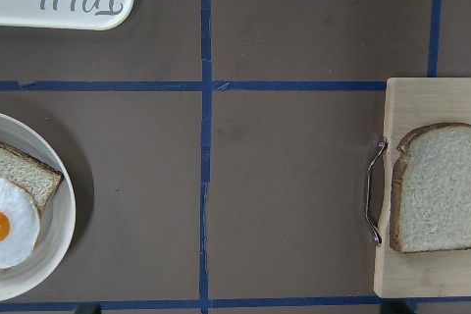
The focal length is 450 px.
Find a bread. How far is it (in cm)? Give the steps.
Location: (444, 172)
Opposite edges: (442, 123), (442, 249)
Apparent size = 249 - 123 = 126 px
Actual size ≈ 13.3 cm
Distance = focal length × actual size / apparent size = 450 × 13.3 / 126 = 47.5 cm
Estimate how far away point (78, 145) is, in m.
0.470
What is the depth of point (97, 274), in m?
0.491
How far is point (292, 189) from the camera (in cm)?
48.9
